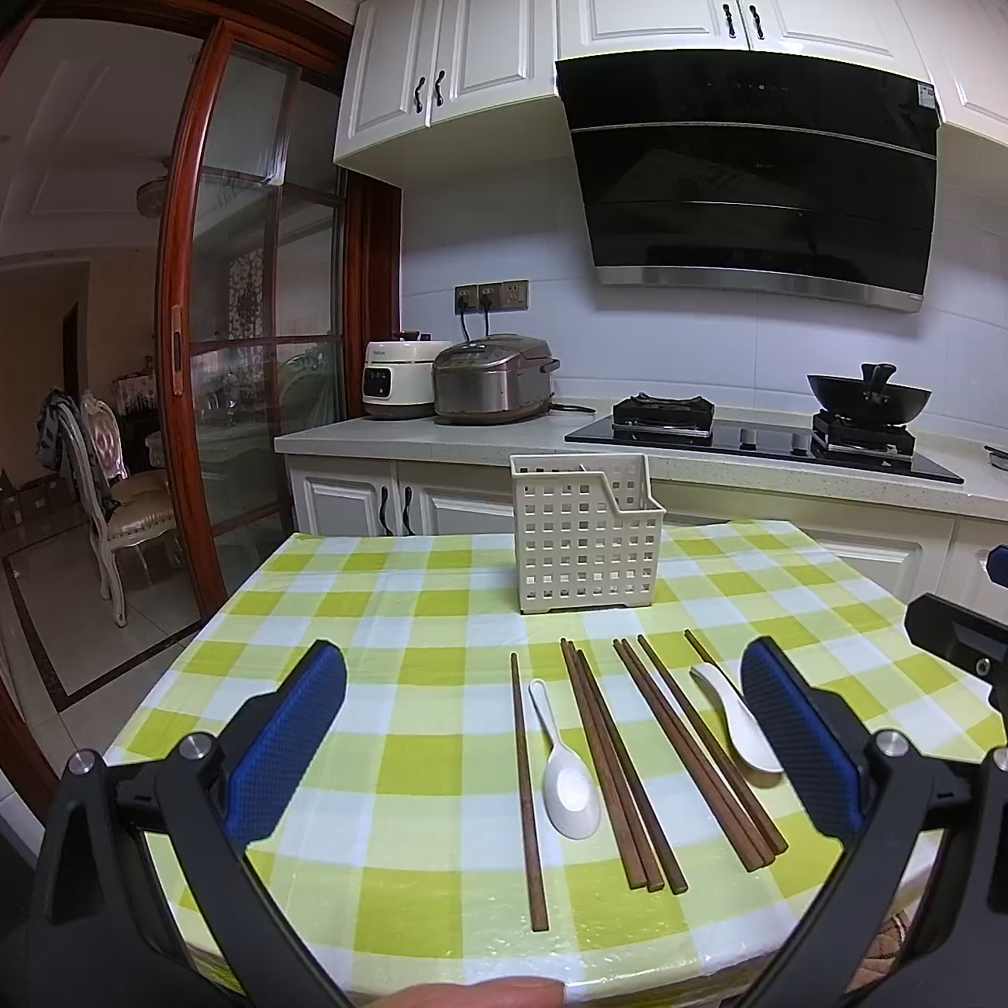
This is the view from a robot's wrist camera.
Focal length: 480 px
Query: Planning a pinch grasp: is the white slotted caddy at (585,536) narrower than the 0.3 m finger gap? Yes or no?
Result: yes
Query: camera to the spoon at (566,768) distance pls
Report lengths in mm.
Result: Somewhere near 265 mm.
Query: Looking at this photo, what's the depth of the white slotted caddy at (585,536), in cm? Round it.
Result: I'd estimate 46 cm.
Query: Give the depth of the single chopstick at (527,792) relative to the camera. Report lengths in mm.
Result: 267 mm, roughly.
